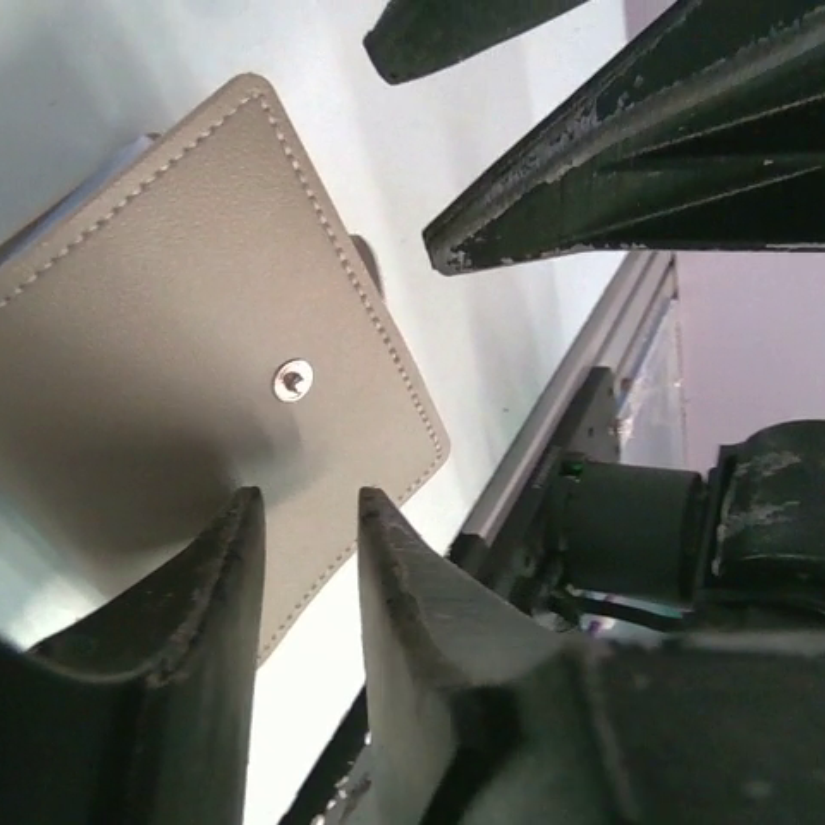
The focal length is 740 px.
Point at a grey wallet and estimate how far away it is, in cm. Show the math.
Location: (158, 361)
Edge pixels: (41, 531), (344, 229)
Size in pixels = sqrt((344 - 41)^2 + (531 - 229)^2) = 428 px
Real size: about 7.9 cm
Distance = focal length * real size / size in pixels = 740 * 7.9 / 428 = 13.7 cm
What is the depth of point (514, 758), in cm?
4.1
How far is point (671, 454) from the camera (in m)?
0.596
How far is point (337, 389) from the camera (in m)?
0.156
